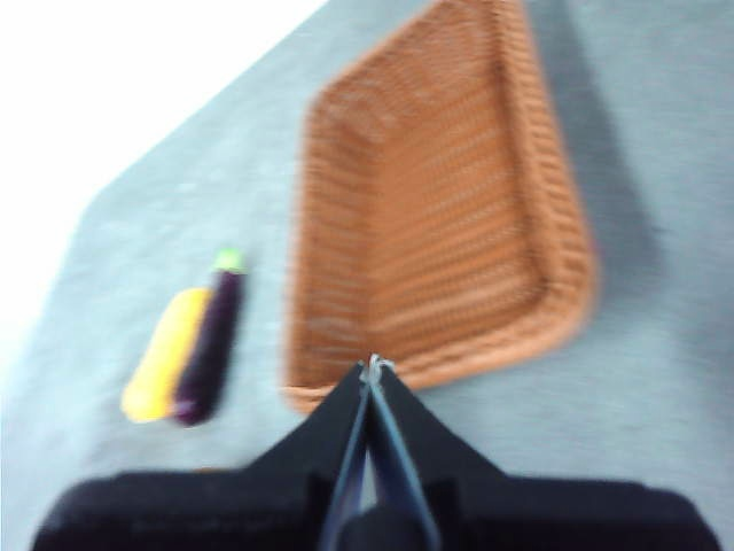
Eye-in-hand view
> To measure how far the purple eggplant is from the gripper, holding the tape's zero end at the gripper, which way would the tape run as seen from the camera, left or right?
left
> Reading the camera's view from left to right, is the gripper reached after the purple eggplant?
yes
